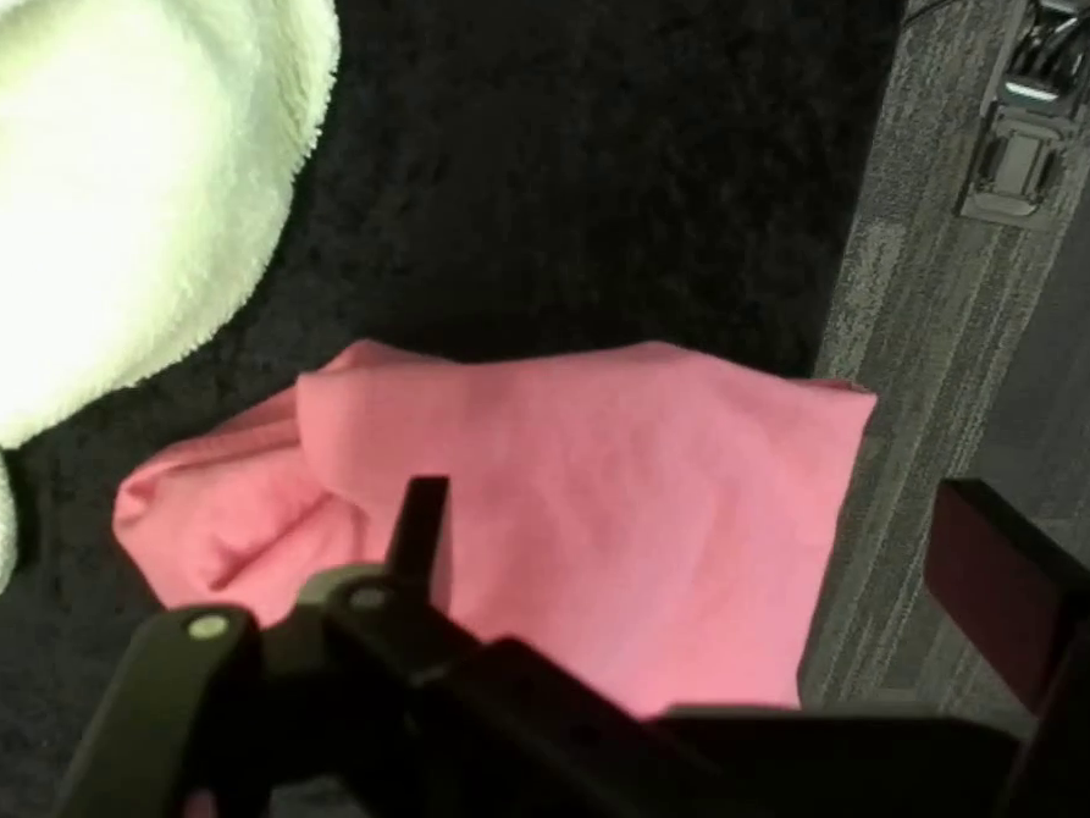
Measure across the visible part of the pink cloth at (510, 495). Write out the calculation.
Physical span ~ 17.3 cm
Edge pixels: (217, 428), (824, 568)
Span in pixels = sqrt((824 - 217)**2 + (568 - 428)**2) = 623 px
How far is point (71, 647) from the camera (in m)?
0.265
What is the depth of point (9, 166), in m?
0.163
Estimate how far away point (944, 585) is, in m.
0.155
